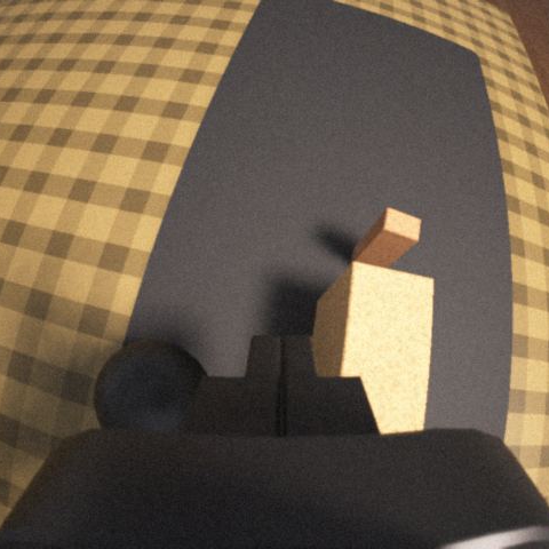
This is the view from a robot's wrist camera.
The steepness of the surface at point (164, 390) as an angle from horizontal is 22 degrees.
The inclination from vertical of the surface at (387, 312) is 90 degrees.
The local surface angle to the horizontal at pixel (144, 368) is 27 degrees.
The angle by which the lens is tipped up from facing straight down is 20 degrees.
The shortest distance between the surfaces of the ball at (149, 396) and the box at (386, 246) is 11.9 cm.
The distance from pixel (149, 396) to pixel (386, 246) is 15.4 cm.
